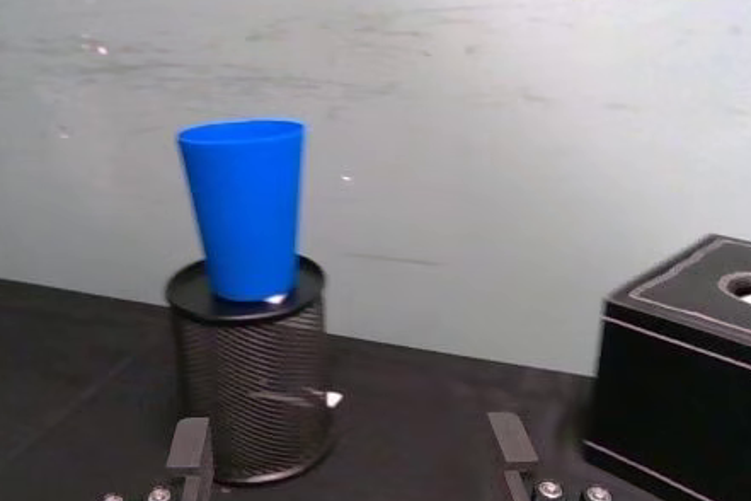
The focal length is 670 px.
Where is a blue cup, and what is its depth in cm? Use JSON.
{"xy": [244, 164], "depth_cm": 30.7}
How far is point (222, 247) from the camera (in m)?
0.328
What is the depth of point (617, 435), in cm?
33.9
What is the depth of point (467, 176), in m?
0.696
